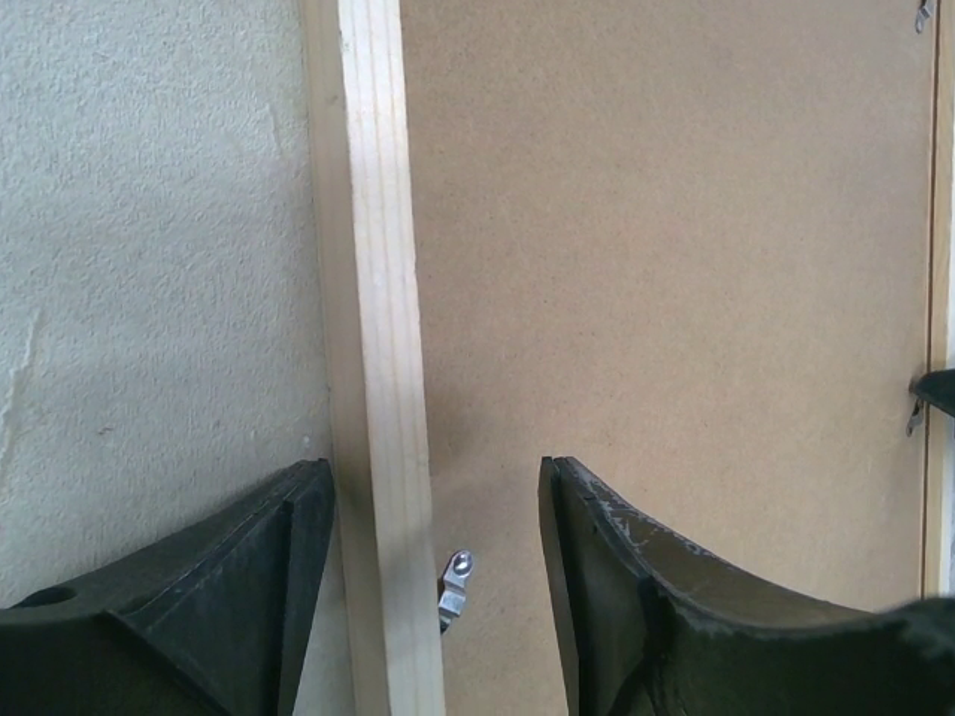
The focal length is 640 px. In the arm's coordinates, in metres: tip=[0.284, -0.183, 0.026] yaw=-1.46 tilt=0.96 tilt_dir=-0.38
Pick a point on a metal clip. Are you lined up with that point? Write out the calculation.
Metal clip: at (452, 581)
Going straight down, the gripper lands at: (425, 469)
Gap right in the picture ≈ 0.016 m
Gap up in the picture ≈ -0.034 m
Picture right, in the arm's axes = (cos(yaw), sin(yaw)) = (cos(-1.46), sin(-1.46)) = (0.111, -0.994)
Picture up, in the arm's axes = (-sin(yaw), cos(yaw)) = (0.994, 0.111)
Move = gap right × picture right + gap up × picture up = 0.016 × (0.111, -0.994) + (-0.034) × (0.994, 0.111) = (-0.032, -0.020) m
Goal = tip + move = (0.284, -0.183) + (-0.032, -0.020) = (0.252, -0.203) m
Distance to move = √((-0.032)² + (-0.020)²) = 0.038 m
Lined up (within 0.02 m)? 0.038 ≥ 0.02, so no
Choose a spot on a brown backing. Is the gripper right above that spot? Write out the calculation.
Brown backing: at (672, 148)
Going straight down, the gripper lands at: (425, 469)
Gap right in the picture ≈ 0.098 m
Gap up in the picture ≈ 0.095 m
Picture right, in the arm's axes = (cos(yaw), sin(yaw)) = (cos(-1.46), sin(-1.46)) = (0.111, -0.994)
Picture up, in the arm's axes = (-sin(yaw), cos(yaw)) = (0.994, 0.111)
Move = gap right × picture right + gap up × picture up = 0.098 × (0.111, -0.994) + 0.095 × (0.994, 0.111) = (0.105, -0.087) m
Goal = tip + move = (0.284, -0.183) + (0.105, -0.087) = (0.389, -0.270) m
Distance to move = √(0.105² + (-0.087)²) = 0.136 m
Lined up (within 0.02 m)? 0.136 ≥ 0.02, so no
